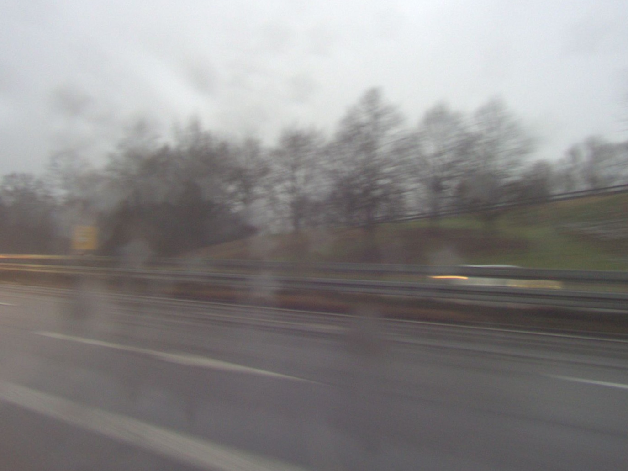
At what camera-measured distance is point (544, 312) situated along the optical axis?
34.0ft

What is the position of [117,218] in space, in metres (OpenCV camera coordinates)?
(-25.40, -2.12, 57.52)

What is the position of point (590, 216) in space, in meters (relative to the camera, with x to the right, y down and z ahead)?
(23.68, -1.58, 40.50)

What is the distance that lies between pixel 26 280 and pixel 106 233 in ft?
96.0

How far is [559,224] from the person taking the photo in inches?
1701

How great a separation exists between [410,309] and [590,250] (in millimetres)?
30081

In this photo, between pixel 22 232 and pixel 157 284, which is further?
pixel 22 232

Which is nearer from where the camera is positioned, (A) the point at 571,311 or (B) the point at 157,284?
(A) the point at 571,311

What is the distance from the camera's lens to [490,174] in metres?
38.0

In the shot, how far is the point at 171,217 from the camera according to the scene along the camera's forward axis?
4648cm

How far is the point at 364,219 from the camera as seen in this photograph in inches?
1473

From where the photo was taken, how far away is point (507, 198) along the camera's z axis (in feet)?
121

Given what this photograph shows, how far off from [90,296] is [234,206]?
1378 inches

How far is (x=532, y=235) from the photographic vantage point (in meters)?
42.3

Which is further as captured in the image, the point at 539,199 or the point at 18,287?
the point at 539,199

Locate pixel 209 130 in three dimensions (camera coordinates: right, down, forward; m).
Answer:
(-0.67, -0.65, 2.87)

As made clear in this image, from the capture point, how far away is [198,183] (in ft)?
148

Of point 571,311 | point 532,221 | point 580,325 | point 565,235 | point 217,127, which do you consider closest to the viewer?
point 217,127

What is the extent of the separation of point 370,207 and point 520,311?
27.5m

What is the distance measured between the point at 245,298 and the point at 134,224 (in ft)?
133

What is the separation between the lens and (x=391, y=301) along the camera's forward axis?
11960mm

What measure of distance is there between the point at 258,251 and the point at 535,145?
28.3 meters

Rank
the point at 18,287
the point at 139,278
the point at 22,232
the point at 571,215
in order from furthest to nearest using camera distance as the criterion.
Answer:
the point at 22,232, the point at 571,215, the point at 18,287, the point at 139,278
